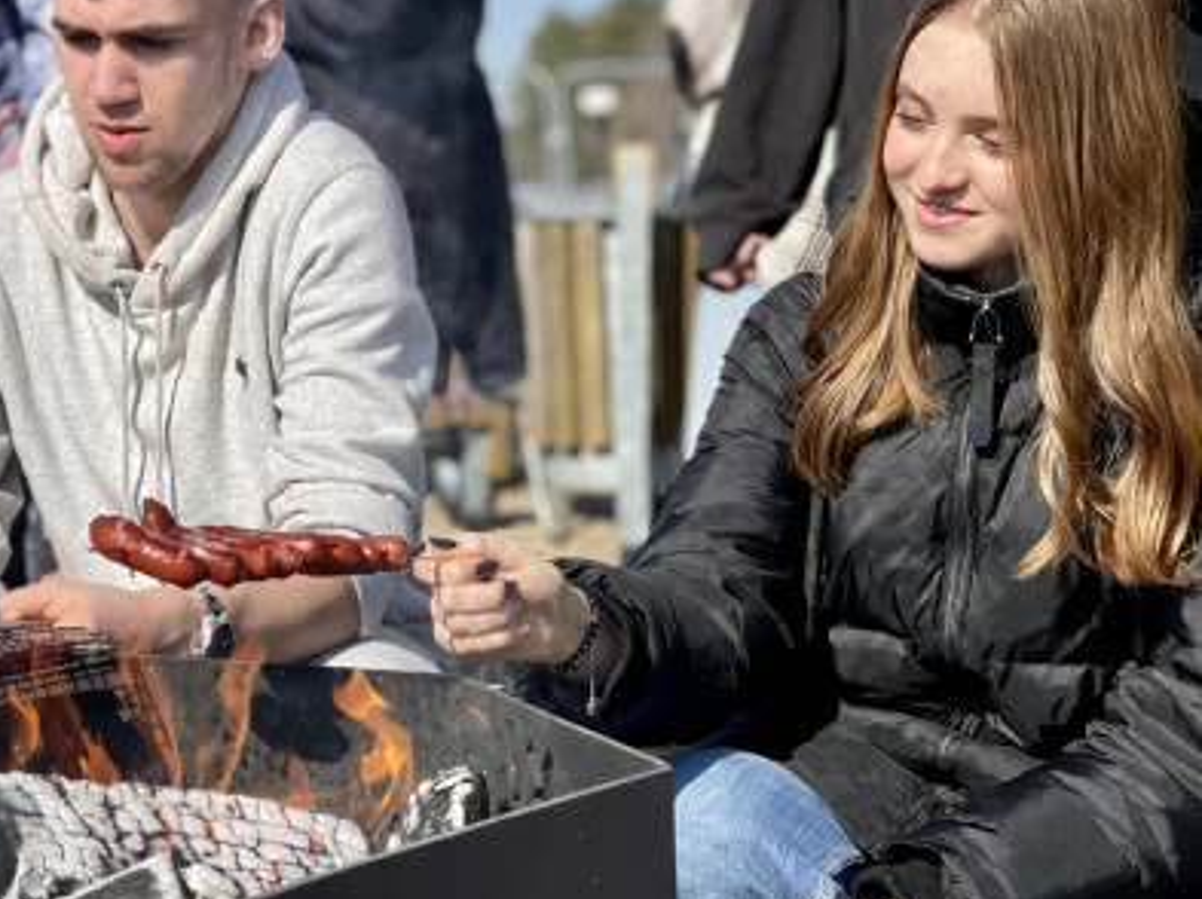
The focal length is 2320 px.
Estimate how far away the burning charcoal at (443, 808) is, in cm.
246.9
